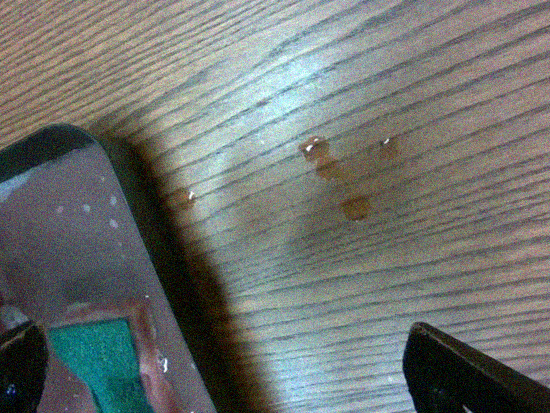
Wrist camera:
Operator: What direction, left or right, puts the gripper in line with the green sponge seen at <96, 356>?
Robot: Left.
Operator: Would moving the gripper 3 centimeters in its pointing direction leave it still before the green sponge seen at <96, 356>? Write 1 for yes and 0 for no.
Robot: 1
